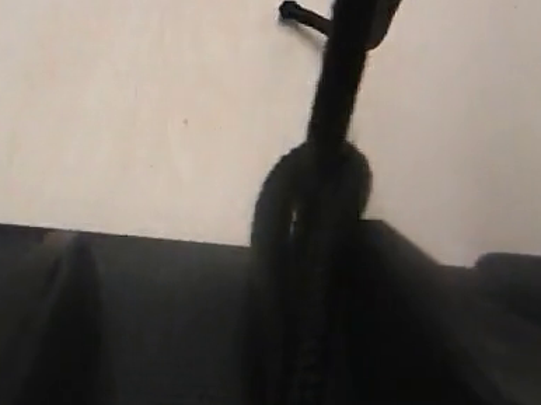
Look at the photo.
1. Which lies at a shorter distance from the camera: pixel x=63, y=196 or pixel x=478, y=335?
Pixel x=478, y=335 is in front.
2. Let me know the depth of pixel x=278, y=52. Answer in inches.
Estimated at 13.2 inches.
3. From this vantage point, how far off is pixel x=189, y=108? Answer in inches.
It's roughly 12.0 inches from the lens.
